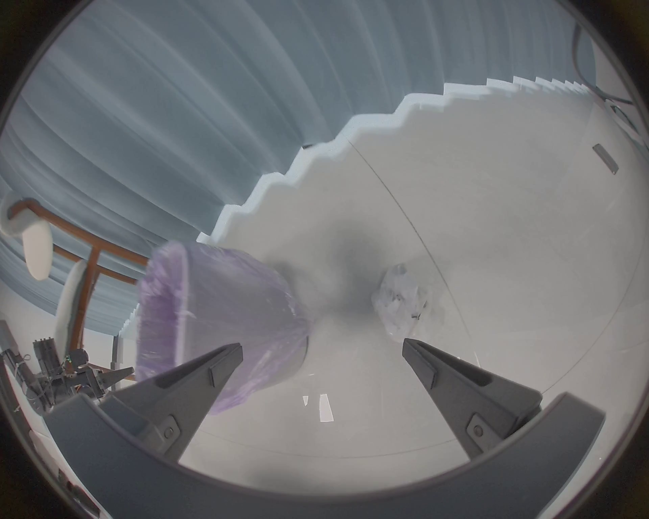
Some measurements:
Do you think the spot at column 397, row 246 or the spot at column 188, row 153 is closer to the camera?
The spot at column 397, row 246.
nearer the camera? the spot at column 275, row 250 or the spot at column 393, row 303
The spot at column 393, row 303.
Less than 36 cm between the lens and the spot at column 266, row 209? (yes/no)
No.
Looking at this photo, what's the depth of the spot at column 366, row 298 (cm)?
30.5 cm.
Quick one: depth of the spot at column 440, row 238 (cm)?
28.0 cm.
